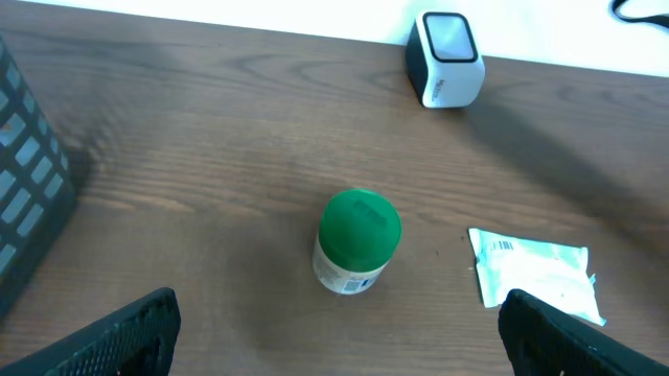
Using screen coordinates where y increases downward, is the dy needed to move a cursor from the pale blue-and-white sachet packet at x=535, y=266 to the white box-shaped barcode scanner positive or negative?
Negative

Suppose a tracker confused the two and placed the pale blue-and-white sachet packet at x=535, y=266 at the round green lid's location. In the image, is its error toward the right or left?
Left

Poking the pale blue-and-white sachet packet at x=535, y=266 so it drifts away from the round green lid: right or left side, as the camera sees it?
Left

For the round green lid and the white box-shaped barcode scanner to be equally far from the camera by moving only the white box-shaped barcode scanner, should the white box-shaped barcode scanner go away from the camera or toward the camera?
Toward the camera

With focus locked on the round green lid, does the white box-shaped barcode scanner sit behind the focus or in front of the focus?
Behind the focus

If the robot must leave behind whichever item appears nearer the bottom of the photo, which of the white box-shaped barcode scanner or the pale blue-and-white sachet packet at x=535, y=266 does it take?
The white box-shaped barcode scanner

